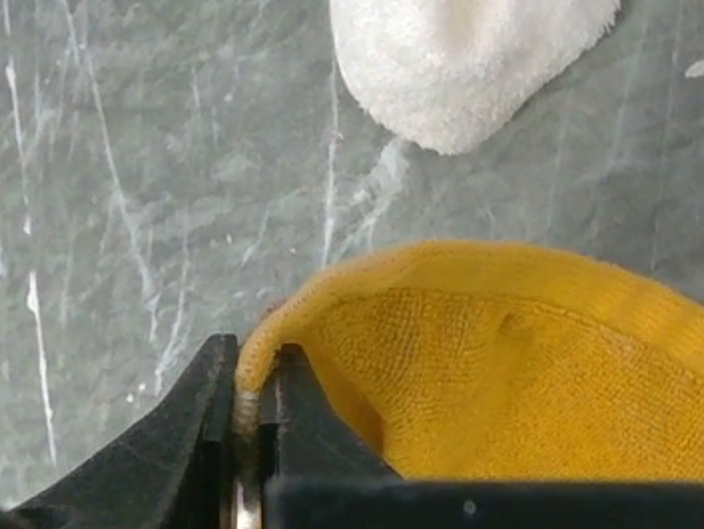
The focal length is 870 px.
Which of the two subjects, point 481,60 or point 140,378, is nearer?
point 481,60

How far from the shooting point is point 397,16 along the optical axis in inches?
9.19

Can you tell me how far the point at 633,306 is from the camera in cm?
18.3

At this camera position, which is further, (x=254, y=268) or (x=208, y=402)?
(x=254, y=268)

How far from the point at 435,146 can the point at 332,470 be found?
0.193 metres

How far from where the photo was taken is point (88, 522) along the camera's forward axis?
0.232ft

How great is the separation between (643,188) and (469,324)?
0.102m

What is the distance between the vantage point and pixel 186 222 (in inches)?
14.46

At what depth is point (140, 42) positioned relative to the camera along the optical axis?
15.13 inches

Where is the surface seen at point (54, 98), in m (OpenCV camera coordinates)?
(-0.150, -0.083, 0.425)

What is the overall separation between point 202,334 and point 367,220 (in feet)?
0.323

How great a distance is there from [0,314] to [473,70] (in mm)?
329

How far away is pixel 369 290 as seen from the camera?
0.162 meters

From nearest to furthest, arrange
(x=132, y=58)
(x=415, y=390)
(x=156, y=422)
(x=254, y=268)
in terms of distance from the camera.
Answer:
(x=156, y=422) → (x=415, y=390) → (x=254, y=268) → (x=132, y=58)

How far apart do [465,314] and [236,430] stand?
0.272ft

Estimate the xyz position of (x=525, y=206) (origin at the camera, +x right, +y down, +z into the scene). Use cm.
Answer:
(5.3, -1.8, 27.2)

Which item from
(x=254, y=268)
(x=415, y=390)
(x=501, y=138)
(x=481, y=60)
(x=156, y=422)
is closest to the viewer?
(x=156, y=422)

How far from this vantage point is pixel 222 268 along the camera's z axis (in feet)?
1.160

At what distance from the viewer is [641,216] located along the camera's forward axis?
250mm

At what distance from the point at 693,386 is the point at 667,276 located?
6.4 centimetres

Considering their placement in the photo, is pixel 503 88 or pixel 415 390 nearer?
pixel 415 390

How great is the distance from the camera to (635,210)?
25.1 centimetres

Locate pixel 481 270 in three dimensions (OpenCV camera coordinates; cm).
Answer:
(2.5, 0.1, 17.1)
